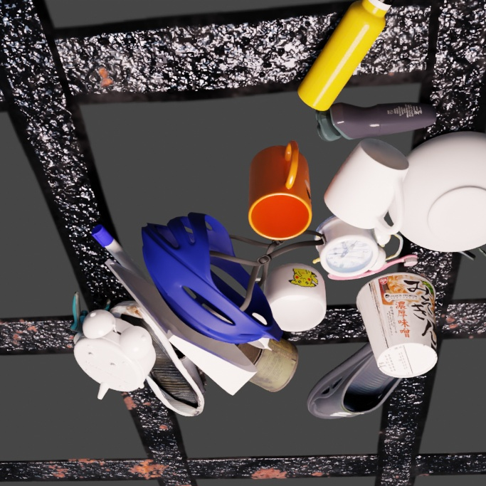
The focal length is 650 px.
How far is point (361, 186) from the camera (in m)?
0.774
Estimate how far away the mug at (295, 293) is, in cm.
99.0
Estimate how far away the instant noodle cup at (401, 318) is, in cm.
99.6
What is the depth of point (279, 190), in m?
0.777
